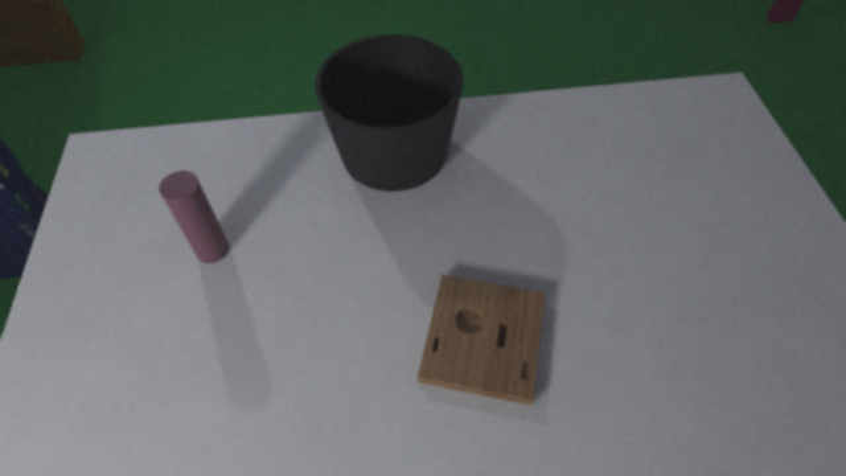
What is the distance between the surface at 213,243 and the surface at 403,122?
About 22.9 centimeters.
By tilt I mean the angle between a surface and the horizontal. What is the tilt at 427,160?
About 81 degrees.
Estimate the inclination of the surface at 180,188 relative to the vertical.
About 90 degrees.
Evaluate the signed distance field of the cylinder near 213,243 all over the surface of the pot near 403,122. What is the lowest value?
About 11.7 centimeters.
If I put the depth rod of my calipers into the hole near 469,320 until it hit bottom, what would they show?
About 0.6 centimeters.
